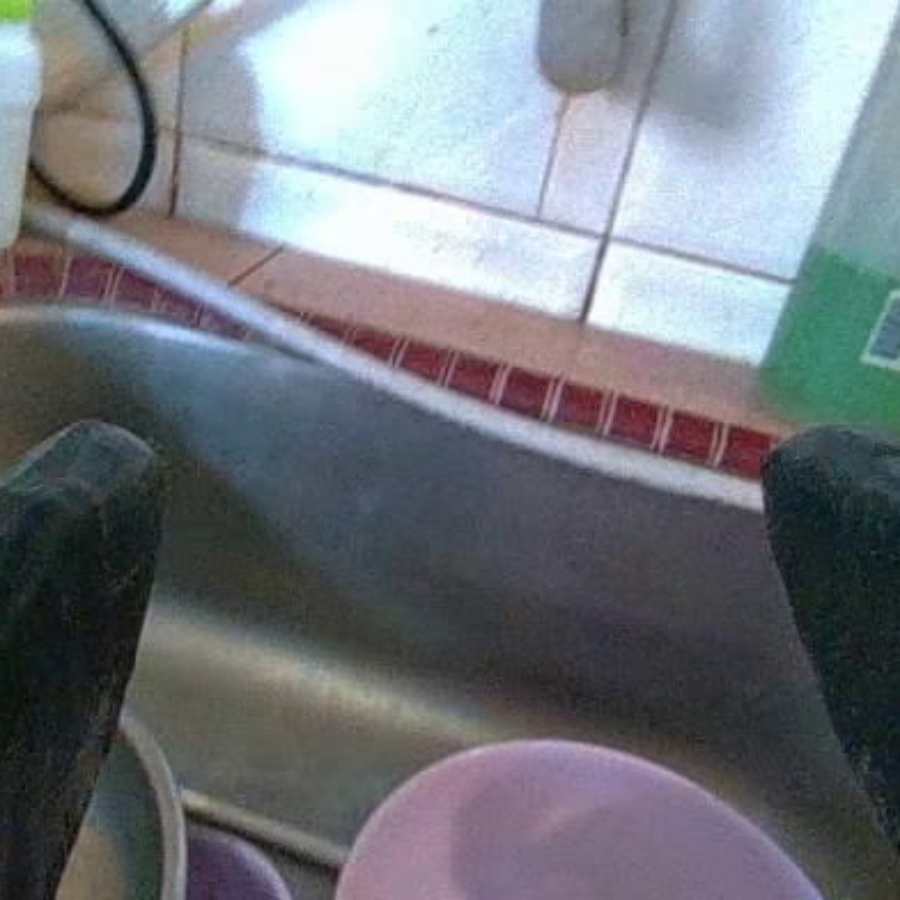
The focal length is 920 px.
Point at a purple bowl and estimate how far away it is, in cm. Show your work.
Position in the image: (577, 850)
Edge pixels: (352, 847), (777, 847)
Apparent span = 777 - 352 = 425 px
True span ≈ 13.3 cm
Distance = focal length * true span / apparent span = 920 * 13.3 / 425 = 28.8 cm
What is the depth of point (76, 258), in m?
0.350
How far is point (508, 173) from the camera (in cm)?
37.4
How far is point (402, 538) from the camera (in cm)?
34.1
